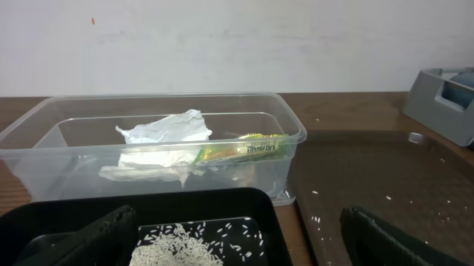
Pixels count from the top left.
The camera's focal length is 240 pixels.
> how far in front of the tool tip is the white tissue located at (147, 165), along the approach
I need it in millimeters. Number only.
157
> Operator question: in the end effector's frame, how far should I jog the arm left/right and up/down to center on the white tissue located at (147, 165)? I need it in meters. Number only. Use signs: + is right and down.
-0.104, 0.081
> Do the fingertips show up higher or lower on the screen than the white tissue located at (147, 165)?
lower
